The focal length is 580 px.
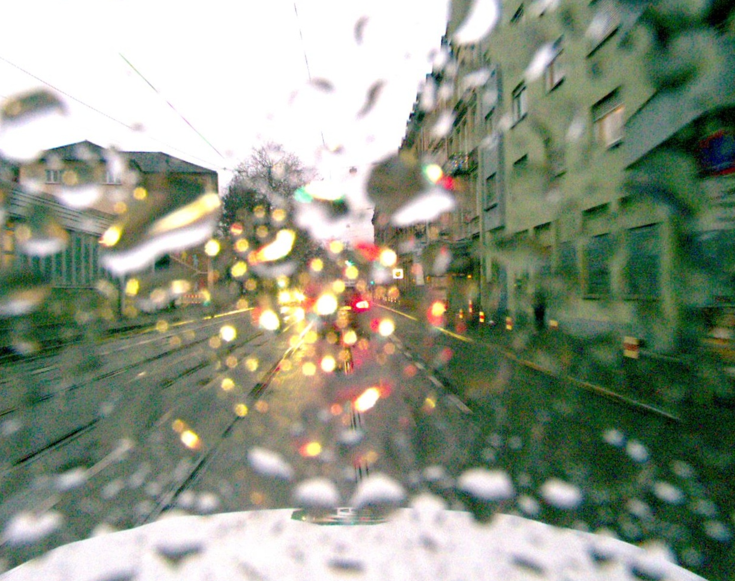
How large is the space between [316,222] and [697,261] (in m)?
38.0

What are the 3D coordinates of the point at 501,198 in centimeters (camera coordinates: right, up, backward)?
(537, 374, -2437)

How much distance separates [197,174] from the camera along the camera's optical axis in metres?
60.5

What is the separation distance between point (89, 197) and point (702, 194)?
2185 inches

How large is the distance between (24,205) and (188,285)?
37.6 meters

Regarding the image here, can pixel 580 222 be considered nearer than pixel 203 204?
Yes

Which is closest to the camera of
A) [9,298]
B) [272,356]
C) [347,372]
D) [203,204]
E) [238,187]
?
[272,356]

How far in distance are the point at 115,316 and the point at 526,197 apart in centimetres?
2413

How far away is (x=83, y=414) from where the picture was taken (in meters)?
6.96

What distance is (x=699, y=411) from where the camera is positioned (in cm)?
758

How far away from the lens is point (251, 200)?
55.3 metres

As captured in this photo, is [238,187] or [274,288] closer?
[238,187]

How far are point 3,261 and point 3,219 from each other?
5.45ft

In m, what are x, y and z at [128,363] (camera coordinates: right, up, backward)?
(-5.18, -1.54, -12.20)

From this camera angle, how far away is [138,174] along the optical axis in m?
59.3

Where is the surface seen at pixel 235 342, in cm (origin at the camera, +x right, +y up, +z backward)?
(-395, -151, -1684)

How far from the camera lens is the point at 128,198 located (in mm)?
54215

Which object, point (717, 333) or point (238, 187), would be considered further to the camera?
point (238, 187)

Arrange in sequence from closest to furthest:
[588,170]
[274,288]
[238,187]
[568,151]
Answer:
[588,170] → [568,151] → [238,187] → [274,288]

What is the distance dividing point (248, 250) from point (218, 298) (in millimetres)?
20542

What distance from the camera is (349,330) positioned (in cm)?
1899

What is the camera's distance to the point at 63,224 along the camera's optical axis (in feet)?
88.5

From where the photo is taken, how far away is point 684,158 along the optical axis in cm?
784
